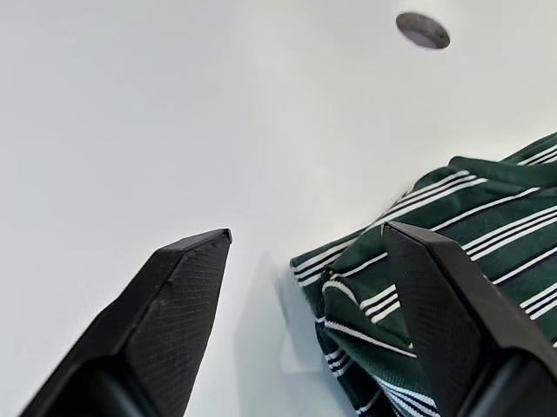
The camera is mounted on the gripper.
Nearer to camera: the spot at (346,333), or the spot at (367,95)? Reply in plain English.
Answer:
The spot at (346,333) and the spot at (367,95) differ in depth, and the closer of them is the spot at (346,333).
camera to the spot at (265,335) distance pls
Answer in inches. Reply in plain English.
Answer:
The distance from the camera to the spot at (265,335) is 5.7 in.
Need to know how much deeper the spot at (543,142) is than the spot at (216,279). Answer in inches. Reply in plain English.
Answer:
From the camera, the spot at (543,142) is more distant than the spot at (216,279) by 5.6 in.
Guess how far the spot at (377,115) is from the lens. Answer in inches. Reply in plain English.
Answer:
Looking through the camera, the spot at (377,115) is about 9.1 in away.
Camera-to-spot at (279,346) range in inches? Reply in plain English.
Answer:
The spot at (279,346) has a depth from the camera of 5.7 in.
